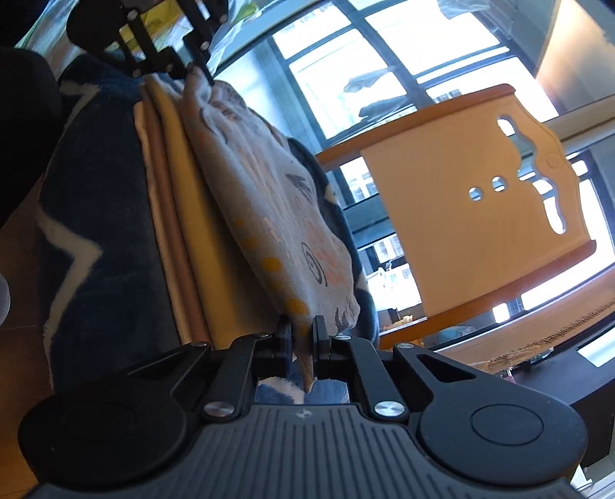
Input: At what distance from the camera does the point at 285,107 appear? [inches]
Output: 85.5
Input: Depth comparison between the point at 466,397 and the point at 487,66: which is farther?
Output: point at 487,66
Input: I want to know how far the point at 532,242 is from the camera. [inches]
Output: 15.7
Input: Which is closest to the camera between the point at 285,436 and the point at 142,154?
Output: point at 285,436
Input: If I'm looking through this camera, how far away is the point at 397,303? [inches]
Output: 74.7
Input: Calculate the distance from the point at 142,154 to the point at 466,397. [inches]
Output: 9.4
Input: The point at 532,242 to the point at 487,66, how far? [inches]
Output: 87.2
